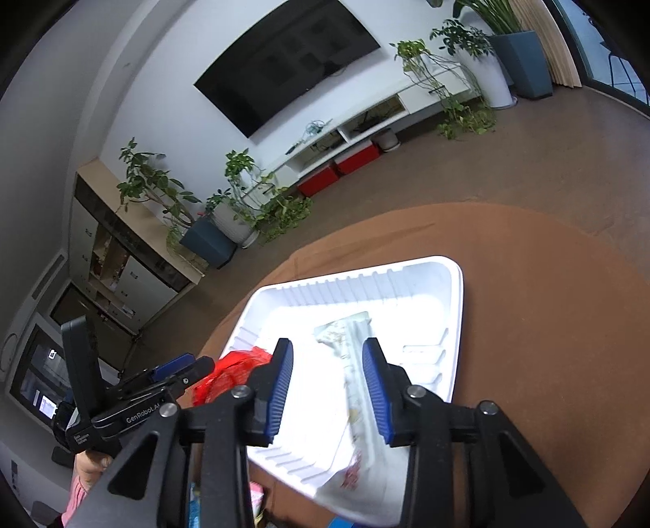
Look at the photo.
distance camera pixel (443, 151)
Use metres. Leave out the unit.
1.13
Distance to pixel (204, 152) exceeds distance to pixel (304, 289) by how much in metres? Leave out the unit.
1.44
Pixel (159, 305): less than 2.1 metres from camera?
No
